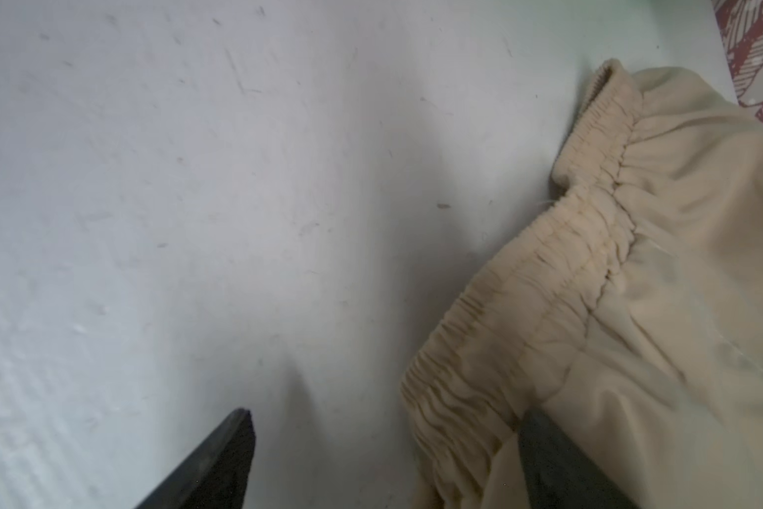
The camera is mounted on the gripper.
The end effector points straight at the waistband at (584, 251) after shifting 8.7 cm to the right and 1.5 cm up.
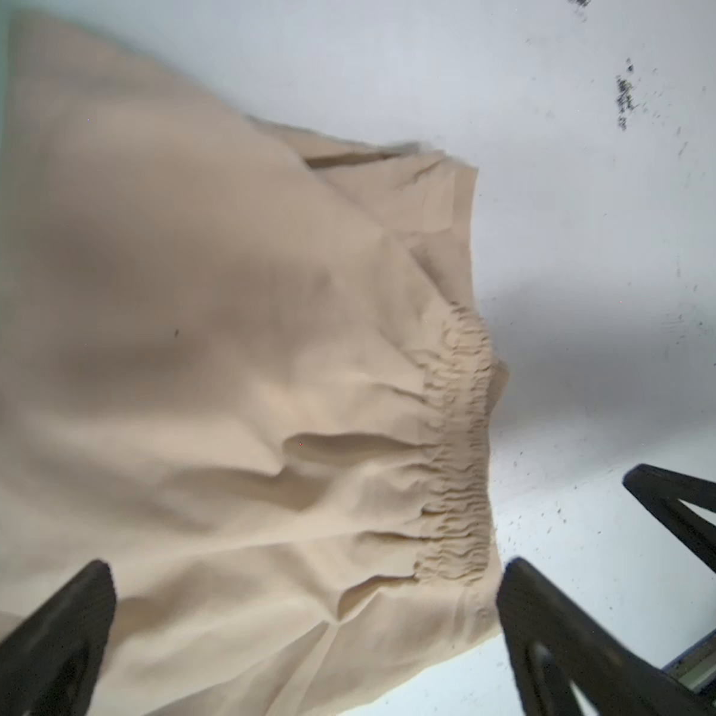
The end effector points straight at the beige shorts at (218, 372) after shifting 3.3 cm to the left and 0.6 cm up.
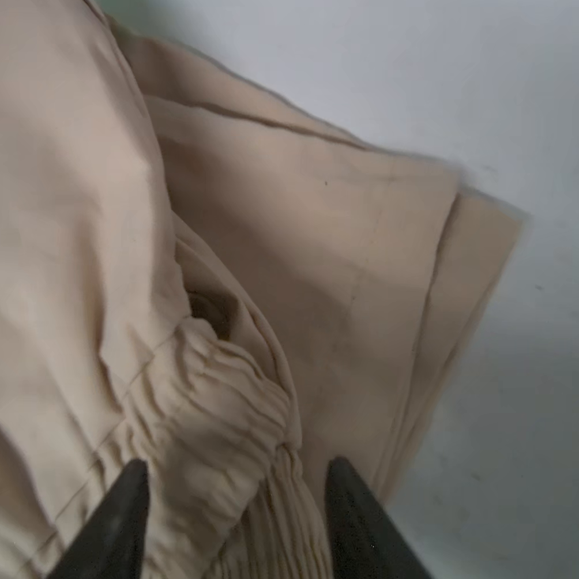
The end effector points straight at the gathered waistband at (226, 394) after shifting 0.2 cm to the left and 0.9 cm up.
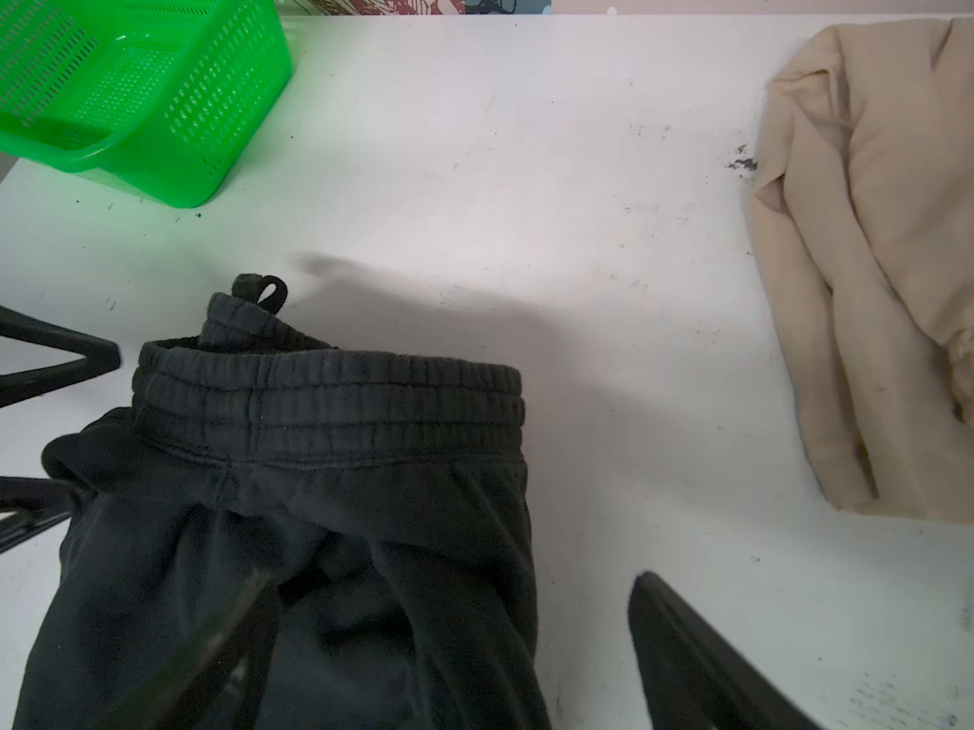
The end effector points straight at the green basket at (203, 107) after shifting 20.5 cm to the left and 10.8 cm up.
